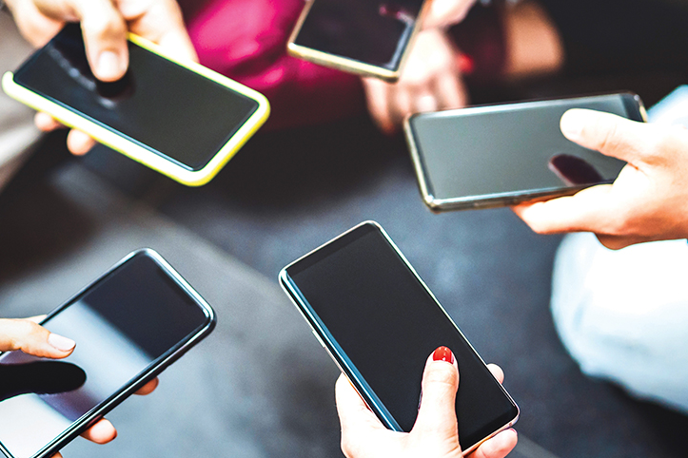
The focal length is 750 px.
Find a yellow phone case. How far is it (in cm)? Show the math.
Pixel: (138, 148)
Edges: (2, 87), (250, 136)
Span in the image = sqrt((250 - 2)^2 + (136 - 87)^2) = 253 px
True span ≈ 13.9 cm
Depth = focal length * true span / span in the image = 750 * 13.9 / 253 = 41.2 cm
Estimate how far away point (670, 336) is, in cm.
45.8
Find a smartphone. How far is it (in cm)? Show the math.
Pixel: (143, 104)
Edges: (7, 73), (250, 136)
Span in the image = sqrt((250 - 7)^2 + (136 - 73)^2) = 251 px
True span ≈ 14.2 cm
Depth = focal length * true span / span in the image = 750 * 14.2 / 251 = 42.4 cm
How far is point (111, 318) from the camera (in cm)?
38.6
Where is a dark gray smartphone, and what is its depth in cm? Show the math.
Pixel: (508, 151)
Edges: (416, 165), (642, 122)
Span in the image = sqrt((642 - 416)^2 + (165 - 122)^2) = 230 px
True span ≈ 12.9 cm
Depth = focal length * true span / span in the image = 750 * 12.9 / 230 = 42.1 cm
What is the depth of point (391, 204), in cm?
50.7
